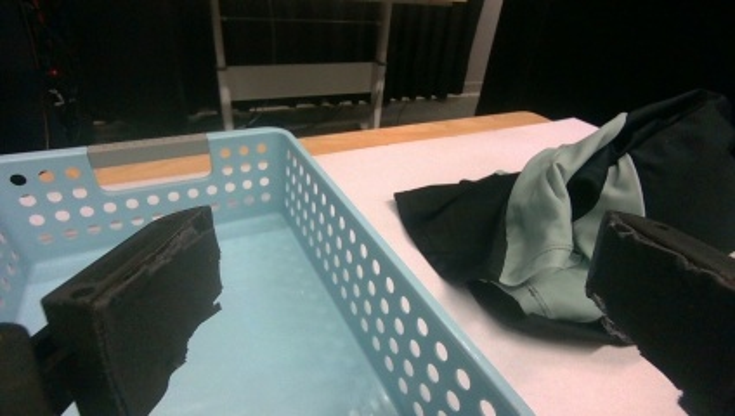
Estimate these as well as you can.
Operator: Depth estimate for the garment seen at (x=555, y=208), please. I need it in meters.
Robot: 0.26 m.
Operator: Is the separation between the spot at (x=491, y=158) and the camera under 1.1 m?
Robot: Yes.
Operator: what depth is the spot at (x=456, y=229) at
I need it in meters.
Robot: 0.34 m.
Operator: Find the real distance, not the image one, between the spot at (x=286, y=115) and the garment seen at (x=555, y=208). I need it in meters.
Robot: 2.08 m.
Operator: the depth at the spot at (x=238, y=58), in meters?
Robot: 1.67 m.
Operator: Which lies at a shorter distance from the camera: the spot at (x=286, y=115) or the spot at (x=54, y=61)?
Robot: The spot at (x=54, y=61).
